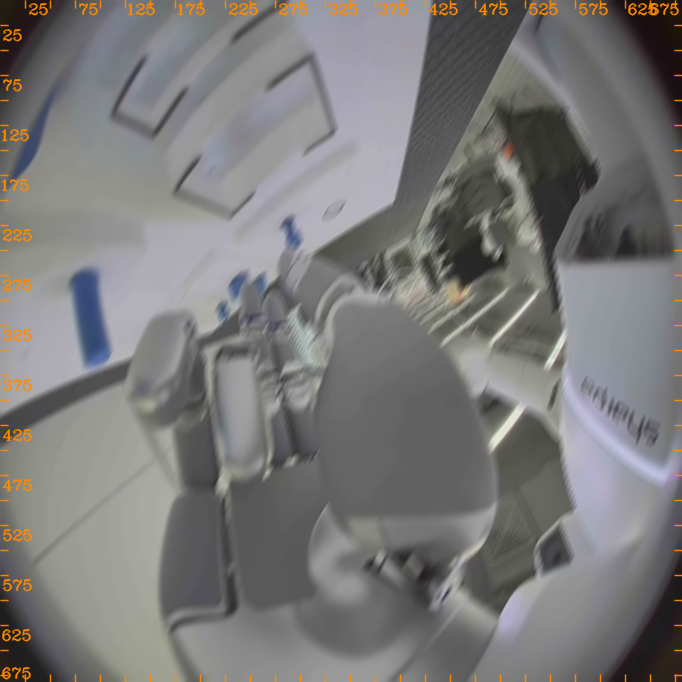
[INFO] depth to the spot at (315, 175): 12.0 cm
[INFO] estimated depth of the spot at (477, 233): 218.7 cm
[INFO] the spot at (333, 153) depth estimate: 10.9 cm
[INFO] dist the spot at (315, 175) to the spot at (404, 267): 245.9 cm
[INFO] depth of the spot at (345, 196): 16.9 cm
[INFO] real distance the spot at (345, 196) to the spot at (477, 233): 292.1 cm
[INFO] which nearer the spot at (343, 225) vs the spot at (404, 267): the spot at (343, 225)
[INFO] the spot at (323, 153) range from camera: 10.4 cm
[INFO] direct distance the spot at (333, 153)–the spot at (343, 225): 12.7 cm
